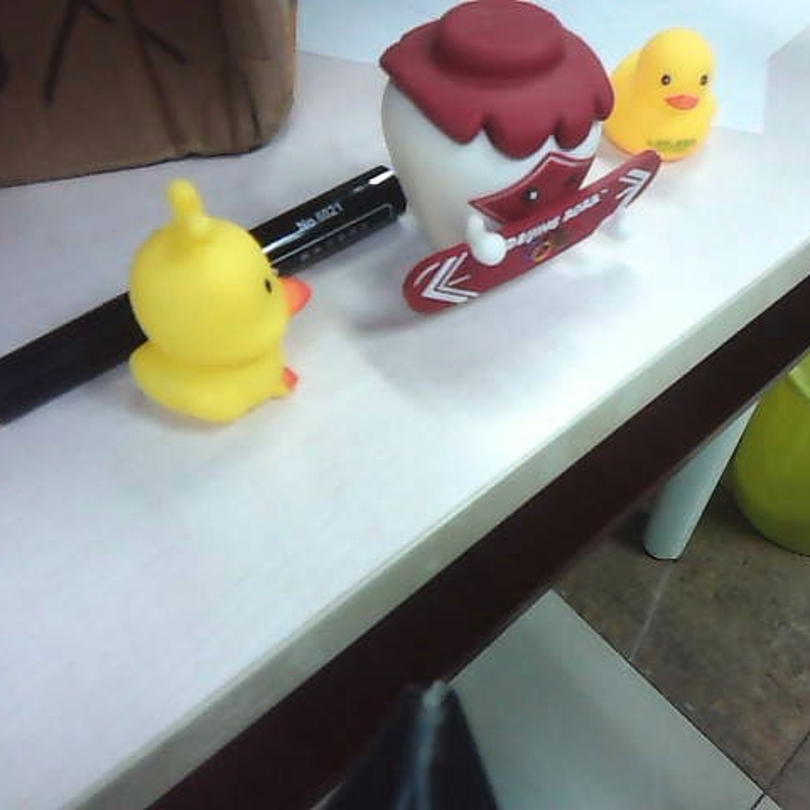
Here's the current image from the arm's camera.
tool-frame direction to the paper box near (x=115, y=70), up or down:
up
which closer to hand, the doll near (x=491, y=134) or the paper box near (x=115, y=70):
the doll
